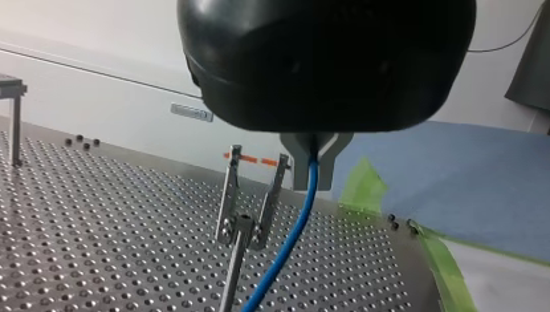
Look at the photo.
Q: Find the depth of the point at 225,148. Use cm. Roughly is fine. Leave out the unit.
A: 114
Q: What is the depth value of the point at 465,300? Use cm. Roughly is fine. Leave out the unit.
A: 45
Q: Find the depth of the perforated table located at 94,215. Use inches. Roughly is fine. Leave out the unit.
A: 18
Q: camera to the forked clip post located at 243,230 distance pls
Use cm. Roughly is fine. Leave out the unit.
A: 25
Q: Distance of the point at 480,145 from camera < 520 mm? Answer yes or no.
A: no
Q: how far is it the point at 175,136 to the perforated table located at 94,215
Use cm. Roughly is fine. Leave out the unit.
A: 71
